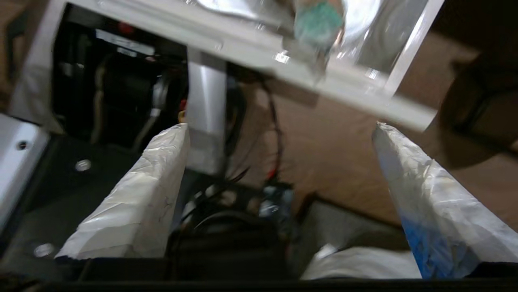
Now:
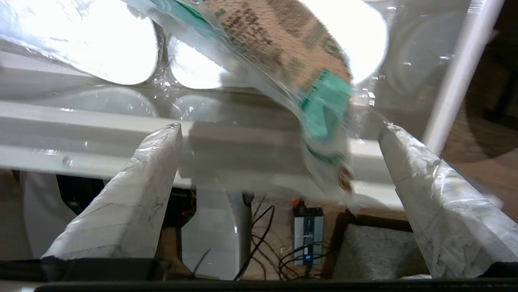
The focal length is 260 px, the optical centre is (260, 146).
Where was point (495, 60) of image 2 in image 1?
[471, 80]
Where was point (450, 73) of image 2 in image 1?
[418, 19]
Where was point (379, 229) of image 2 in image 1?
[340, 210]
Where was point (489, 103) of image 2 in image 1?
[459, 119]
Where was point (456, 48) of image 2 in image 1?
out of view
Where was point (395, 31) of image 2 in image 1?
[388, 0]
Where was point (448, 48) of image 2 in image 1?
[421, 1]
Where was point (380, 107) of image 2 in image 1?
[362, 63]
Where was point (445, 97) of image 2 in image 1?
[411, 39]
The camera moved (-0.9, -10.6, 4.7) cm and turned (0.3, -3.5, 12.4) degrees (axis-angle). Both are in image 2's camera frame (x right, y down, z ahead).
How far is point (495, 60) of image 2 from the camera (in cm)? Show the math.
Same point in image 1: (471, 80)
Lens distortion: small
Corrected for the turn = (471, 80) rotated by (-0.3, 3.5, -12.4) degrees = (478, 30)
Disparity in y = 30 - 60 = -30 px
Pixels from centre = 30 - 146 = -116 px
Depth = (focal length × move down - pixels from centre × move ahead) / disparity = (260 × (-10.6) - (-116) × 4.7) / (-30) = (-2756 - (-545.2)) / (-30) = -2210.8 / (-30) = 73.7 cm
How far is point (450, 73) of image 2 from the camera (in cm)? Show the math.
Same point in image 1: (418, 19)
Lens distortion: small
Corrected for the turn = (418, 19) rotated by (-0.3, 3.5, -12.4) degrees = (407, -18)
Disparity in y = -18 - 73 = -91 px
Pixels from centre = -18 - 146 = -164 px
Depth = (focal length × move down - pixels from centre × move ahead) / disparity = (260 × (-10.6) - (-164) × 4.7) / (-91) = (-2756 - (-770.8)) / (-91) = -1985.2 / (-91) = 21.8 cm
